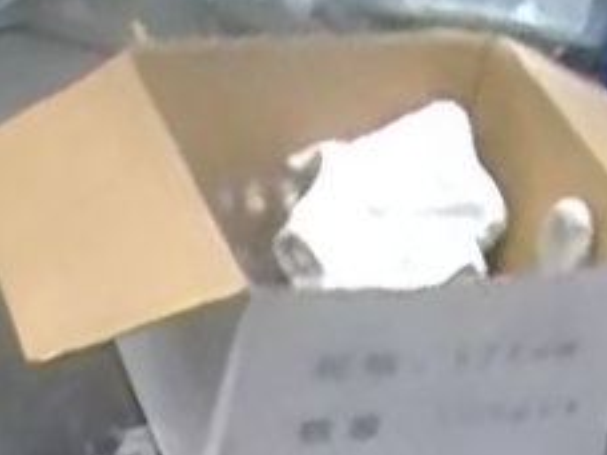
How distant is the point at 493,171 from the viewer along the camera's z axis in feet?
1.949

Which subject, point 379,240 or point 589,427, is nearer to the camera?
point 589,427

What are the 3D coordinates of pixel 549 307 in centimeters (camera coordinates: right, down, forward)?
(7.0, 2.3, 50.0)

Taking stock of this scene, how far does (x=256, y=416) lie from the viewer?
48.4 cm

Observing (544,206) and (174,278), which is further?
(544,206)

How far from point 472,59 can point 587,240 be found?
10.1 centimetres

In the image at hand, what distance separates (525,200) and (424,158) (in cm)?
4.6

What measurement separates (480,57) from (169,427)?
178mm

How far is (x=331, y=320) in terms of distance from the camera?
471 mm

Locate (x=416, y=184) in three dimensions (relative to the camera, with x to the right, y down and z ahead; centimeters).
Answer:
(3.9, -1.5, 59.9)

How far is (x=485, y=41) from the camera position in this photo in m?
0.618

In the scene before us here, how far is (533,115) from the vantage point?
572 mm

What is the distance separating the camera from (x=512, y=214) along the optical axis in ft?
1.896

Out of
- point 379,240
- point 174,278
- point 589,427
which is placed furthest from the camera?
point 379,240

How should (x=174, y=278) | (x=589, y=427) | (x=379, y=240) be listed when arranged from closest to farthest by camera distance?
(x=174, y=278), (x=589, y=427), (x=379, y=240)

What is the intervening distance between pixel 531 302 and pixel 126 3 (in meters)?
0.342

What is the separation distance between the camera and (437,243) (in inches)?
23.16

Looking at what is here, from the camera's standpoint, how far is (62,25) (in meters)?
0.797

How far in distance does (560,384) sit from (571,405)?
0.036 ft

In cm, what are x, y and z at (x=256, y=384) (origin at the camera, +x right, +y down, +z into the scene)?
(-1.3, 4.4, 47.6)

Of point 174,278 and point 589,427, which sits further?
point 589,427

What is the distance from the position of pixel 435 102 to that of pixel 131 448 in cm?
16.4

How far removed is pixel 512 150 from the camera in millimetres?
584
